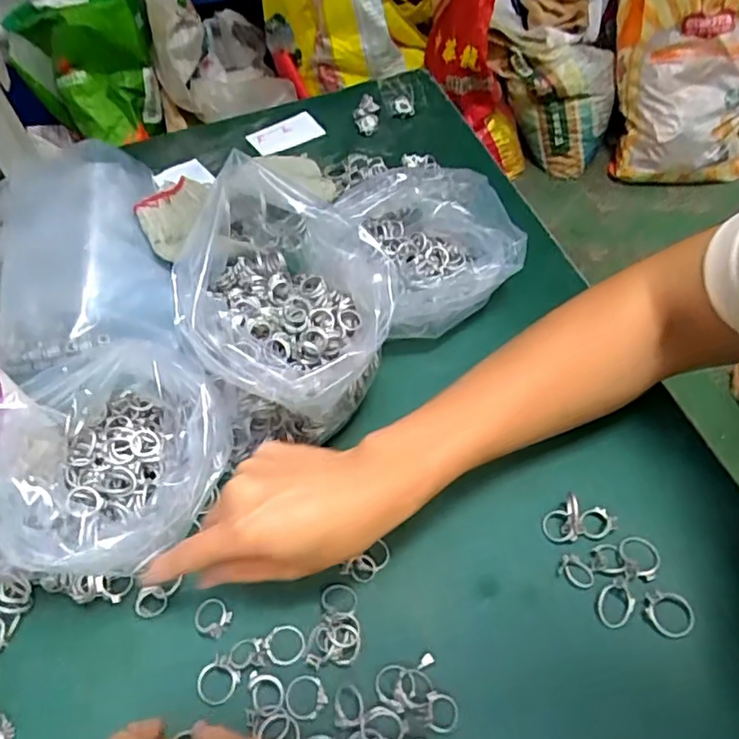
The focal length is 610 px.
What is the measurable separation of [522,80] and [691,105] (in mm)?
434

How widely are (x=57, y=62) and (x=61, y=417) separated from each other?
1264 millimetres

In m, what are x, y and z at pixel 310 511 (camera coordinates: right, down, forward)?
(-0.030, 0.073, 0.310)

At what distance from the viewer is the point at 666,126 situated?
5.263 ft

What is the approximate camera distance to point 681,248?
0.353 meters

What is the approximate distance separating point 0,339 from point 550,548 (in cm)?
44.5

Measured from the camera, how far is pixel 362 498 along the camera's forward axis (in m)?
0.318

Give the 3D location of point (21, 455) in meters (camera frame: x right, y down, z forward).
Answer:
(-0.219, 0.054, 0.382)

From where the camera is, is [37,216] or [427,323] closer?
[427,323]

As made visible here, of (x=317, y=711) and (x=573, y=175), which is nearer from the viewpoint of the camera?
(x=317, y=711)

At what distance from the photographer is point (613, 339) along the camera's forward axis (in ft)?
1.158

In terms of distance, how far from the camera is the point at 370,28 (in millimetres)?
1410

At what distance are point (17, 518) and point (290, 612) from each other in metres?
0.157

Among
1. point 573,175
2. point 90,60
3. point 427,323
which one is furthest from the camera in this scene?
point 573,175

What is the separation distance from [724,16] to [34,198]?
1626 millimetres

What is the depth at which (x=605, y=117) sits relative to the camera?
171.8 cm

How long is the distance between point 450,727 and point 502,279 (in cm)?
29.5

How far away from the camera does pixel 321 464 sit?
32.8 cm

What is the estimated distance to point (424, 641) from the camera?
0.337m

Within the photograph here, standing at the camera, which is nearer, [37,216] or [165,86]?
[37,216]

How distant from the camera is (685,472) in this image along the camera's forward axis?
1.297 feet

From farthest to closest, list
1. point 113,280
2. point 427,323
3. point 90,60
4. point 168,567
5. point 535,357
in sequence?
1. point 90,60
2. point 113,280
3. point 427,323
4. point 535,357
5. point 168,567

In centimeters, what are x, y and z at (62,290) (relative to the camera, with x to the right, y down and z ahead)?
(-26.1, -6.7, 51.4)
